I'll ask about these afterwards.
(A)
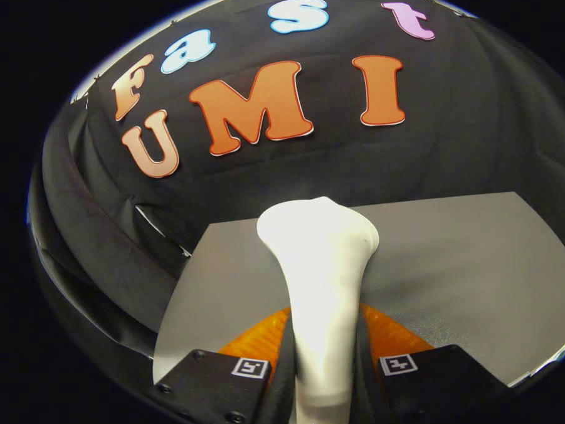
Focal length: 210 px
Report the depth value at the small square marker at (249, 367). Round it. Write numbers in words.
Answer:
two inches
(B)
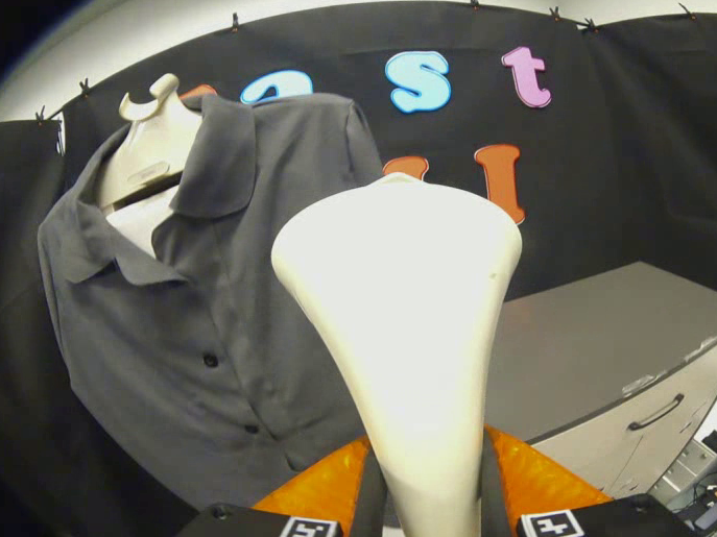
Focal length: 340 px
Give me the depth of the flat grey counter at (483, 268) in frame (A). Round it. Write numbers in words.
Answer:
five inches
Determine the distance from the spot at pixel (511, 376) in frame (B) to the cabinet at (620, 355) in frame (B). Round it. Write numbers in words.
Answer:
six inches
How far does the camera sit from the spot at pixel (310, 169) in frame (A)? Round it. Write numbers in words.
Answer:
thirty inches
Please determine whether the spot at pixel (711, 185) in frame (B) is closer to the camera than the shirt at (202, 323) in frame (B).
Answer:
no
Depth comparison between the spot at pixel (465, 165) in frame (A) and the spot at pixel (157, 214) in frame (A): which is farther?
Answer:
the spot at pixel (157, 214) in frame (A)
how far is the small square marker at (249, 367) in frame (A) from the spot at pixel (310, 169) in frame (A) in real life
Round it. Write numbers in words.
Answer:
twenty-nine inches
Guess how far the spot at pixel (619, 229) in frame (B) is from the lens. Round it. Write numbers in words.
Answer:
forty-four inches
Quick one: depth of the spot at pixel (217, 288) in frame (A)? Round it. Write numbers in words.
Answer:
eight inches
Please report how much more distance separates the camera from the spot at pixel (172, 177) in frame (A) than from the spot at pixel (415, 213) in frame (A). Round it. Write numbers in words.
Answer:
twenty-five inches
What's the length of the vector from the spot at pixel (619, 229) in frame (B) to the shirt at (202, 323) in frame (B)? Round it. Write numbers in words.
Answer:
fifty-nine inches
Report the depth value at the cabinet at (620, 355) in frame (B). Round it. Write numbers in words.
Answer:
fourteen inches
